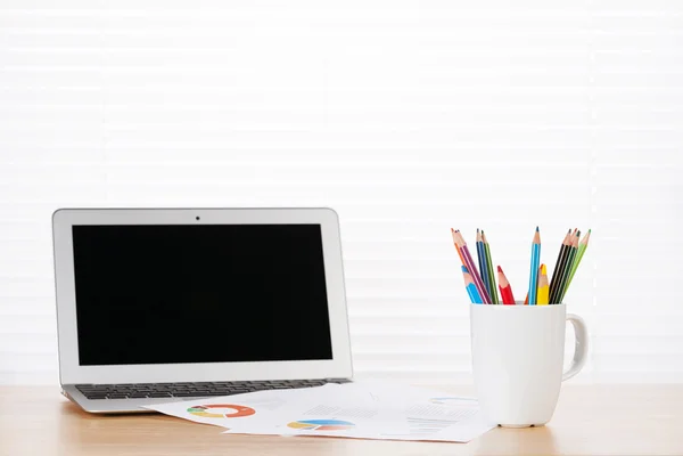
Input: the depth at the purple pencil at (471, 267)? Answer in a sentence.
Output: Its depth is about 1.20 metres.
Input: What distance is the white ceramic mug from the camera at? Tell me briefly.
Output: 1.16 metres or so.
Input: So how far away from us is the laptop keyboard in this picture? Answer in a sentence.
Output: The laptop keyboard sits about 1.36 metres away.
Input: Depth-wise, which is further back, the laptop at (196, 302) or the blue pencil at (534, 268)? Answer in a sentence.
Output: The laptop is the farther one.
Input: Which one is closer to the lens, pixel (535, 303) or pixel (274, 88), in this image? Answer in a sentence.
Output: That would be pixel (535, 303).
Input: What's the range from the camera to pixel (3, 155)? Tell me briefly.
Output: Estimated at 1.79 metres.
